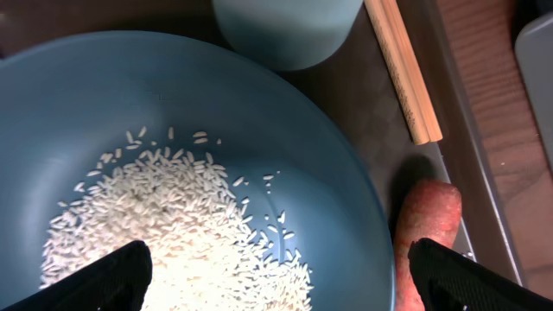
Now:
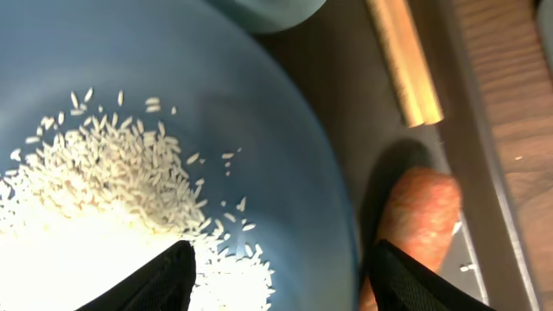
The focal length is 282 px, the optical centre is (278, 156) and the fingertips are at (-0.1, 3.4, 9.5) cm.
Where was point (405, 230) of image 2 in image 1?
[421, 231]
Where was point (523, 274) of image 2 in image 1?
[511, 257]
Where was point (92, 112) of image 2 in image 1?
[146, 147]
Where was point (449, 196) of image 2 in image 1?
[454, 202]
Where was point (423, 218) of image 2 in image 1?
[435, 221]
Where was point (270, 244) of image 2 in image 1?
[307, 248]
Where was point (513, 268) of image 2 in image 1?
[503, 253]
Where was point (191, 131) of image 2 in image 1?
[235, 159]
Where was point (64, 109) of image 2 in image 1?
[121, 146]
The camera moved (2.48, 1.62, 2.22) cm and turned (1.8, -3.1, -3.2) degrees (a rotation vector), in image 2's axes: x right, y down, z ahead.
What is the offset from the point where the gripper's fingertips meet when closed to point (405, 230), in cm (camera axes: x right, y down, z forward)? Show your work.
Match in image 1: (421, 231)
Lens distortion: small
With the camera's turn undone = (421, 231) rotated by (-1.8, 3.1, 3.2) degrees = (437, 252)
Disparity in x = 437 - 405 = 32 px
Pixels from centre = 437 - 278 = 159 px
Depth = (focal length · move right - pixels from centre · move ahead) / disparity = (282 · 2.48 - 159 · 2.22) / 32 = (699.36 - 352.98) / 32 = 346.38 / 32 = 10.8 cm
Right of the camera = (x - centre x) · depth / focal length = (405 - 278) · 10.8 / 282 = 4.9 cm
Down from the camera = (y - centre y) · depth / focal length = (230 - 156) · 10.8 / 282 = 2.8 cm
From the fingertips = (right, down, depth) - fingertips = (4.9, 2.8, 10.8) - (-0.1, 3.4, 9.5) = (5.0, -0.6, 1.3) cm
Between the fingers? no
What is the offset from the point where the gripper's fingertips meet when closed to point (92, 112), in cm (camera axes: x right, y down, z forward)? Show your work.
Match in image 1: (146, 147)
Lens distortion: small
With the camera's turn undone = (146, 147) rotated by (-1.8, 3.1, 3.2) degrees = (165, 149)
Disparity in x = 165 - 92 = 73 px
Pixels from centre = 165 - 278 = -113 px
Depth = (focal length · move right - pixels from centre · move ahead) / disparity = (282 · 2.48 - (-113) · 2.22) / 73 = (699.36 - (-250.86)) / 73 = 950.22 / 73 = 13.0 cm
Right of the camera = (x - centre x) · depth / focal length = (92 - 278) · 13.0 / 282 = -8.6 cm
Down from the camera = (y - centre y) · depth / focal length = (112 - 156) · 13.0 / 282 = -2.0 cm
From the fingertips = (right, down, depth) - fingertips = (-8.6, -2.0, 13.0) - (-0.1, 3.4, 9.5) = (-8.5, -5.4, 3.5) cm
Between the fingers? no
